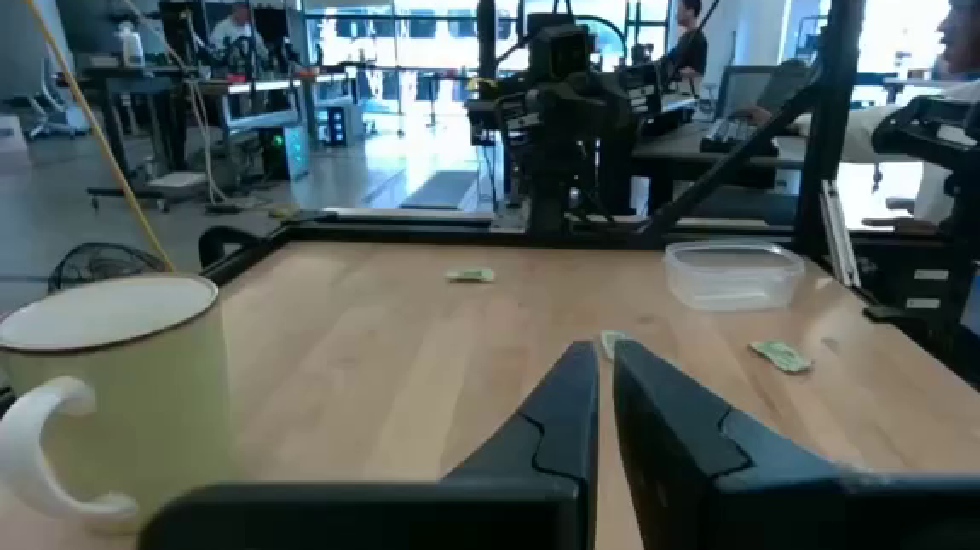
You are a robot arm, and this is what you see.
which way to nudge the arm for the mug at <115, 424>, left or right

left

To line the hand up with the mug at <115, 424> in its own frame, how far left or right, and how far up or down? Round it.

left 0.23 m, down 0.12 m

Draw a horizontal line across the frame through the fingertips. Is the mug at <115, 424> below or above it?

below

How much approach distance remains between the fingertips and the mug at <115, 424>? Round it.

0.13 m

